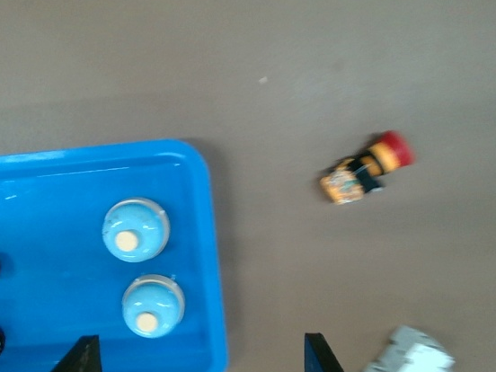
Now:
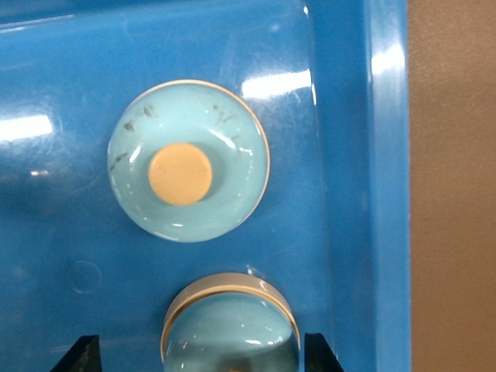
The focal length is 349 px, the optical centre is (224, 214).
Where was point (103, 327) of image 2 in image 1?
[100, 295]
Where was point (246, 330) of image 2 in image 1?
[155, 297]
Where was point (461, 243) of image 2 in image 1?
[261, 265]
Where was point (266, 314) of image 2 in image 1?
[164, 291]
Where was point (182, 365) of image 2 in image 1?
[130, 310]
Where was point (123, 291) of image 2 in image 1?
[109, 280]
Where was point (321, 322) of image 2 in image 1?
[198, 298]
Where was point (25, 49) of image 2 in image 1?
[71, 180]
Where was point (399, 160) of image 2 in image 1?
[211, 235]
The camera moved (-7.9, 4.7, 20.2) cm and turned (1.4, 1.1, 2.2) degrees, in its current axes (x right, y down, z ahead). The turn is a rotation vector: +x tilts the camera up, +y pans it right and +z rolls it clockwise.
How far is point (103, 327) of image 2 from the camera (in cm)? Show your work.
Match in image 1: (100, 295)
Lens distortion: small
With the camera's turn undone = (100, 295) rotated by (-1.4, -1.1, -2.2) degrees = (95, 310)
Parallax in y = 310 - 327 = -17 px
Pixels from centre = 310 - 214 = 96 px
Depth = (focal length * move down - pixels from centre * move ahead) / parallax = (349 * 4.7 - 96 * 20.2) / (-17) = (1640.3 - 1939.2) / (-17) = -298.9 / (-17) = 17.6 cm
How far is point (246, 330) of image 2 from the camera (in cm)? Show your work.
Match in image 1: (155, 297)
Lens distortion: small
With the camera's turn undone = (155, 297) rotated by (-1.4, -1.1, -2.2) degrees = (151, 309)
Parallax in x = 151 - 246 = -95 px
Pixels from centre = 151 - 224 = -73 px
Depth = (focal length * move right - pixels from centre * move ahead) / parallax = (349 * (-7.9) - (-73) * 20.2) / (-95) = (-2757.1 - (-1474.6)) / (-95) = -1282.5 / (-95) = 13.5 cm
